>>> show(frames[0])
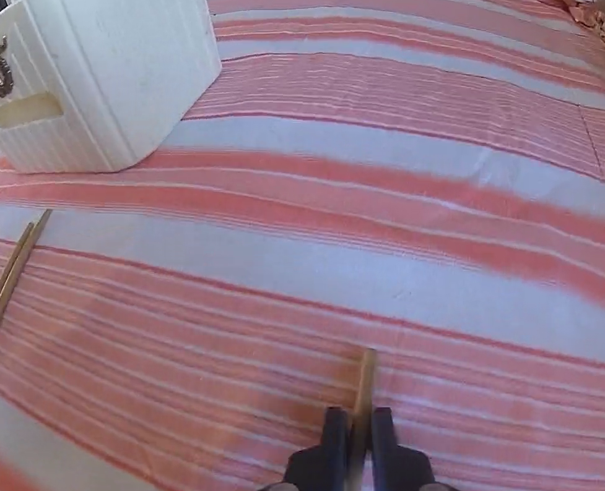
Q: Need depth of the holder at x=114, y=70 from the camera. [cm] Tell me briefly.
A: Estimated at 16.5 cm.
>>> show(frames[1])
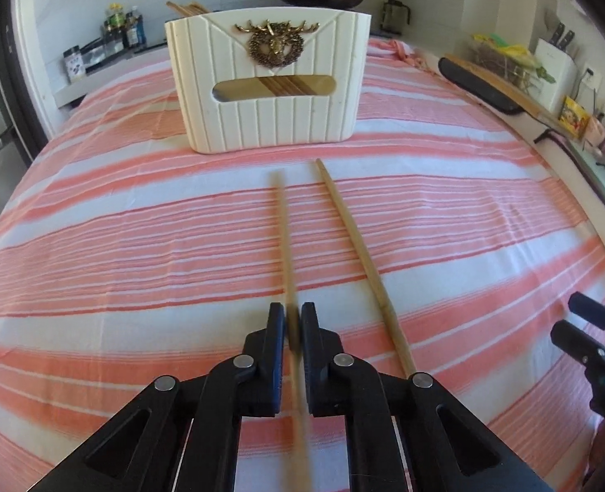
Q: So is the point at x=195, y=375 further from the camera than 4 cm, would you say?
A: yes
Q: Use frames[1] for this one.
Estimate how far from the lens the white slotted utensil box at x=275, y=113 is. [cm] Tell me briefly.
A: Roughly 18.7 cm.
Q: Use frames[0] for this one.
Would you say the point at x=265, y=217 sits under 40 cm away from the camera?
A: yes
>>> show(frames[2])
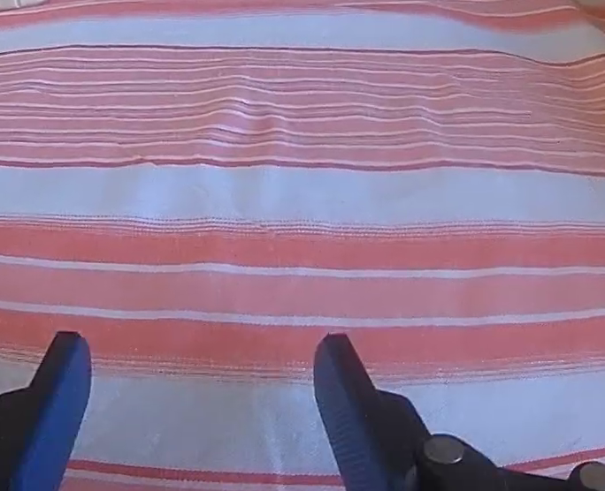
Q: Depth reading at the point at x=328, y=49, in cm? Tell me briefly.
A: That's 24.2 cm.
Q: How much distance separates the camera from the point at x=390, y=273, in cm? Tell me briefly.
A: The depth is 16.6 cm.
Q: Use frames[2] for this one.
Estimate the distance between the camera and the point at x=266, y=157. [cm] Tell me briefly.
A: The depth is 19.5 cm.
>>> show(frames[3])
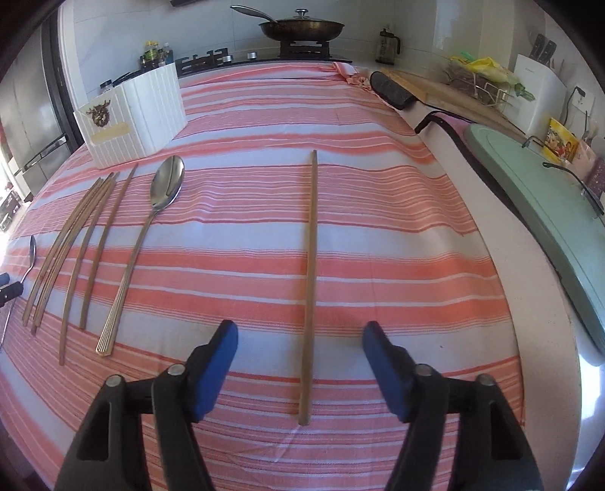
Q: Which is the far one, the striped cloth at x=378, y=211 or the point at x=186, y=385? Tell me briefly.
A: It's the striped cloth at x=378, y=211.
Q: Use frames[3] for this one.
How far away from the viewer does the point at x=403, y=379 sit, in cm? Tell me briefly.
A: The camera is 6.7 cm from the point at x=403, y=379.
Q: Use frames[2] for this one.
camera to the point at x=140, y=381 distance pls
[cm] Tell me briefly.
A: I'd say 13.7 cm.
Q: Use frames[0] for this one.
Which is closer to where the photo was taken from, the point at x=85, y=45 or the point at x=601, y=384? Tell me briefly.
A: The point at x=601, y=384 is nearer.
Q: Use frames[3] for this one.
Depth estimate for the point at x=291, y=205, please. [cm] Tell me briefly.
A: Maybe 18.4 cm.
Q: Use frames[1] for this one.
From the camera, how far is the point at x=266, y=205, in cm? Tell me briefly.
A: Its depth is about 17.0 cm.
